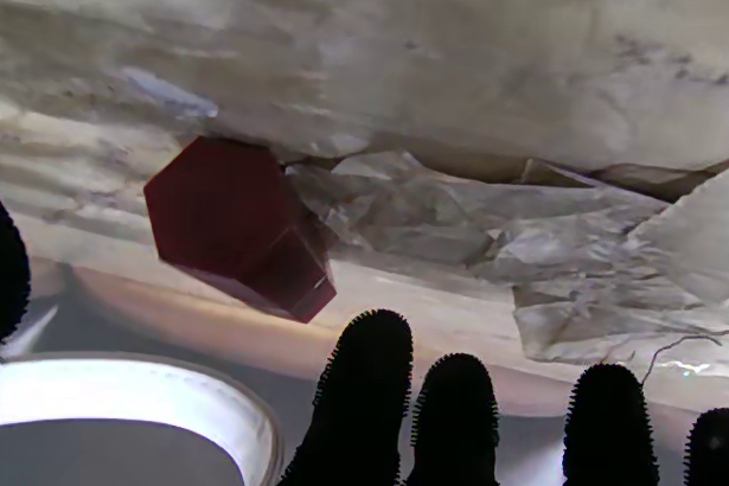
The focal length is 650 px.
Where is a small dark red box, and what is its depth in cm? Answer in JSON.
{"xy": [240, 229], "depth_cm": 9.8}
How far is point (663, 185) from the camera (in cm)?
7.7
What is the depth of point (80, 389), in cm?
45.3
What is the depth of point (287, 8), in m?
0.063
